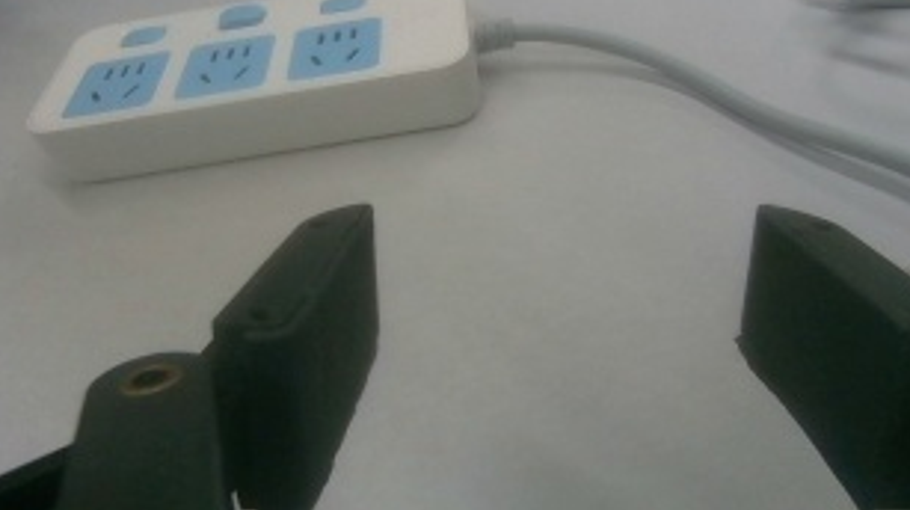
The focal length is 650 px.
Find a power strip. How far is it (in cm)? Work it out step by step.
Location: (291, 72)
Endpoints: (32, 113), (471, 43)
Size in the image = √((471 − 32)² + (113 − 43)²) = 445 px
True size ≈ 16.6 cm
Depth = focal length × true size ÷ size in the image = 650 × 16.6 ÷ 445 = 24.2 cm
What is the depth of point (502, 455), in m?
0.166
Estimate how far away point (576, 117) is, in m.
0.248
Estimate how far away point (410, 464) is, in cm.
16.7
